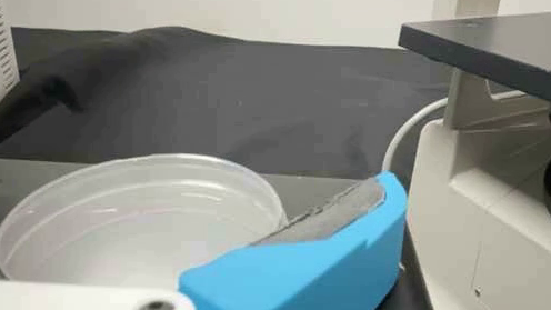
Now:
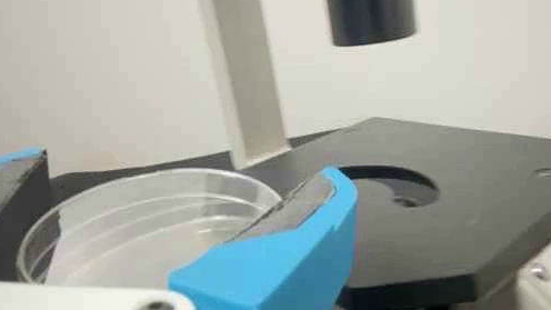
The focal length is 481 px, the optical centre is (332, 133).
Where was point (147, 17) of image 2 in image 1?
out of view
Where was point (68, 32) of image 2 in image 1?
out of view
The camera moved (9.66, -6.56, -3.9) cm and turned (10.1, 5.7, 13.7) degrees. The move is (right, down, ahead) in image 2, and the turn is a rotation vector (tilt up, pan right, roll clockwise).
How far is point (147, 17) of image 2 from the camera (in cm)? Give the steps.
Same point in image 1: out of view, so can't triangulate
Estimated depth ~ 85.6 cm
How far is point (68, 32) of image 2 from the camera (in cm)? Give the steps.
Same point in image 1: out of view, so can't triangulate
Estimated depth ~ 85.6 cm
